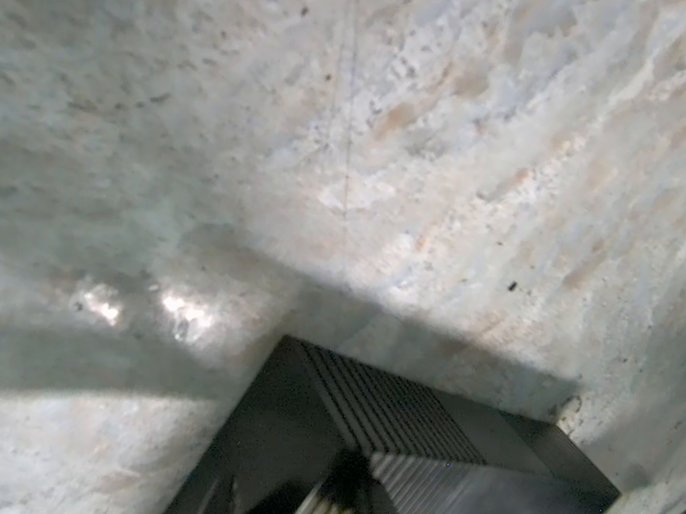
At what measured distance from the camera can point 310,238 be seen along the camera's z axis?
3.85 inches

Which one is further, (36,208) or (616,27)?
(616,27)

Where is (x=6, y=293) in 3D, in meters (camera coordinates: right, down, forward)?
(-0.053, 0.005, 0.073)

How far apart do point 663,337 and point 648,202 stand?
0.08 metres

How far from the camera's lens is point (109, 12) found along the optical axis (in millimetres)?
61

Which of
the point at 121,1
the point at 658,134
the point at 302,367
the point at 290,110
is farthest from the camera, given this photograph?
the point at 658,134

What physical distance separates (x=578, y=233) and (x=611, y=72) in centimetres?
4.2

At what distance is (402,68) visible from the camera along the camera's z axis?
89mm

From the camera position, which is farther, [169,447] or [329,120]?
[169,447]

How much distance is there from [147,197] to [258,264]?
2.6 centimetres

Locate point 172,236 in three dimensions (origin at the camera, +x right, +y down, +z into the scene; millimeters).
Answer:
(-30, -3, 83)

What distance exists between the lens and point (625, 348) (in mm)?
197

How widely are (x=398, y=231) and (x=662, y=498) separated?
32.5cm

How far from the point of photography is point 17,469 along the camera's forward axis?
91 millimetres

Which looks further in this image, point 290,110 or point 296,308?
point 296,308

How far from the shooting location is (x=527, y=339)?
15.9cm

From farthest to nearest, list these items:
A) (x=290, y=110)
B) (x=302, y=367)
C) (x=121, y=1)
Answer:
(x=302, y=367), (x=290, y=110), (x=121, y=1)

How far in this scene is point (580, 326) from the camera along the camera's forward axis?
171 millimetres

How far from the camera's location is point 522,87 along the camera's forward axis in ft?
0.35

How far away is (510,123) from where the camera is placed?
0.358ft

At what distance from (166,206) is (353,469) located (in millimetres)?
56

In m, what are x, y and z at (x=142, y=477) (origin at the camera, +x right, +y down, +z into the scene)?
(-0.045, 0.045, 0.108)
